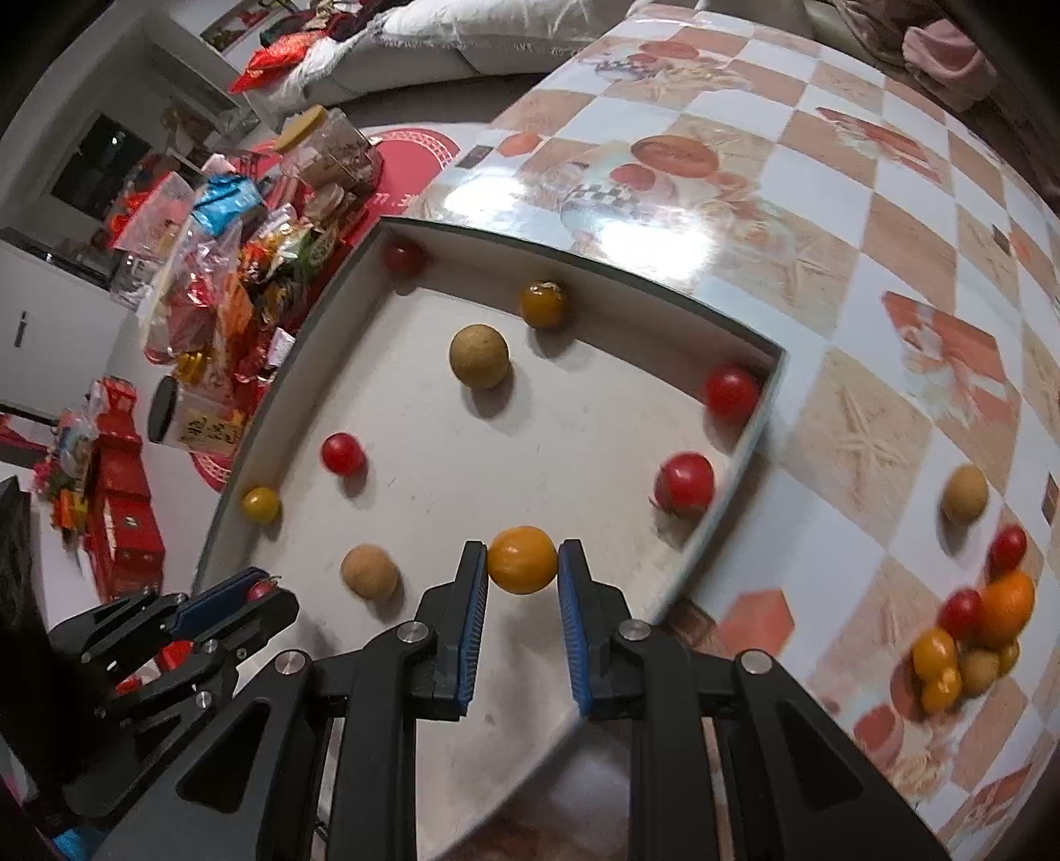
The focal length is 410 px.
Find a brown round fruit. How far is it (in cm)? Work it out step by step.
Location: (480, 363)
Edge pixels: (479, 324), (479, 388)
Size in pixels = 388 - 324 = 64 px
True size ≈ 2.7 cm
Depth = focal length * true size / size in pixels = 410 * 2.7 / 64 = 17.3 cm
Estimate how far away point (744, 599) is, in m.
0.132
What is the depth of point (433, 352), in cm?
19.6
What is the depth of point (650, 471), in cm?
15.1
